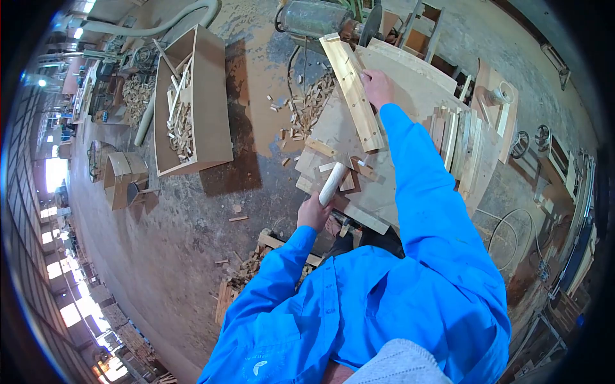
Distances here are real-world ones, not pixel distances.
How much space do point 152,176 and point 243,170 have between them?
4.850 feet

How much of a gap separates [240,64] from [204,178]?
3.823ft

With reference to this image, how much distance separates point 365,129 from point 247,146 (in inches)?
49.48

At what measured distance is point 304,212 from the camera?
579mm

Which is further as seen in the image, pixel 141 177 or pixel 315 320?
pixel 141 177

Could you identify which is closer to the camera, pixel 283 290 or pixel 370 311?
pixel 370 311

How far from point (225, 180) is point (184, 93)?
0.900m

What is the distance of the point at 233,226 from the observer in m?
1.720

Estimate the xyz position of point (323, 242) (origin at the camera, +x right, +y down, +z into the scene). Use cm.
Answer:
(11.4, 38.6, 151.8)

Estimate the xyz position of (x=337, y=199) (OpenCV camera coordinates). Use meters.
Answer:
(0.092, 0.019, 0.621)

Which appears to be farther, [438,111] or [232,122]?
[232,122]

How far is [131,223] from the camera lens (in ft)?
7.724

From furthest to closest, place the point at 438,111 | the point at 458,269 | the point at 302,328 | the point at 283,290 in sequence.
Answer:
1. the point at 438,111
2. the point at 283,290
3. the point at 302,328
4. the point at 458,269

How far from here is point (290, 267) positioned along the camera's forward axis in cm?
45.7

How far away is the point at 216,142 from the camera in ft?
4.899

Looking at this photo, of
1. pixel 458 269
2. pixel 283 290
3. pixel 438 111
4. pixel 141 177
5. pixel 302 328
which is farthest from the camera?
pixel 141 177

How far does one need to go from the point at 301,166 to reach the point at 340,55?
39.4 centimetres

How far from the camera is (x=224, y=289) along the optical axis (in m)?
0.974

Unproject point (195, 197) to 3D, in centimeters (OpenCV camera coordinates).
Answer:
(-117.7, 4.5, 181.0)

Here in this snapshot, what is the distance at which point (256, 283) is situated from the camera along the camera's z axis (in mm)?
396

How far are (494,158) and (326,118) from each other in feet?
2.025

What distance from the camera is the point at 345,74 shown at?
522 mm

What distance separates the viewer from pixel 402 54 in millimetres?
495
